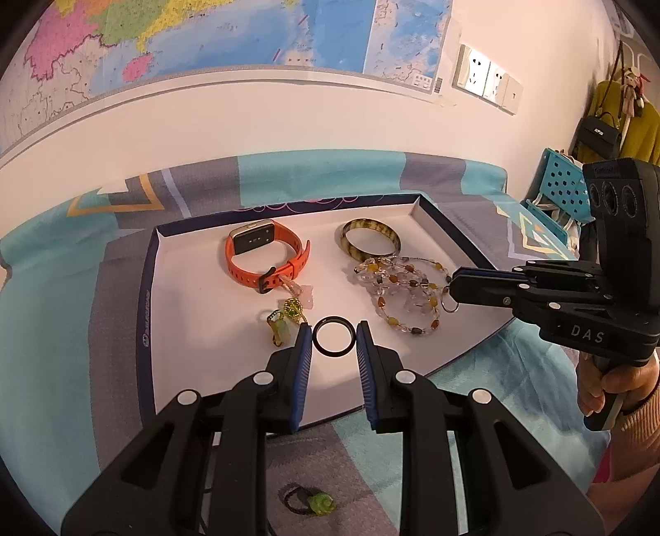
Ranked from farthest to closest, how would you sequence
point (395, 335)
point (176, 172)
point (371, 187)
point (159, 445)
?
1. point (371, 187)
2. point (176, 172)
3. point (395, 335)
4. point (159, 445)

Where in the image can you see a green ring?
[317,503]

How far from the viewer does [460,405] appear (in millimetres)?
68

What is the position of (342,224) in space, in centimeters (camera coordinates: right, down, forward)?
(1.1, -4.3, 26.7)

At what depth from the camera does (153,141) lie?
211mm

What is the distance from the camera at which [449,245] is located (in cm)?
26.3

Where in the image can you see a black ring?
(334, 336)

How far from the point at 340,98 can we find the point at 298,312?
27.1cm

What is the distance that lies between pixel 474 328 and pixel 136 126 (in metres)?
0.406

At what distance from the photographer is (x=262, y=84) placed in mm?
227

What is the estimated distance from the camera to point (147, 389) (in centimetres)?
10.2

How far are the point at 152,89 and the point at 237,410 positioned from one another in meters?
0.304

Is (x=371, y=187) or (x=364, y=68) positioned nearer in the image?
(x=364, y=68)

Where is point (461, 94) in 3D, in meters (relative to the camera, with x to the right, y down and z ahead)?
(0.231, -0.305, 0.331)

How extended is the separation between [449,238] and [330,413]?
220 millimetres

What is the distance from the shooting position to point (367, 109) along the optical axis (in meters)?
0.302

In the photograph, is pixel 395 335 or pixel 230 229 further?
pixel 230 229

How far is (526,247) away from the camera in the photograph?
313 mm

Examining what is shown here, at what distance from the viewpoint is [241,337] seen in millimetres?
163
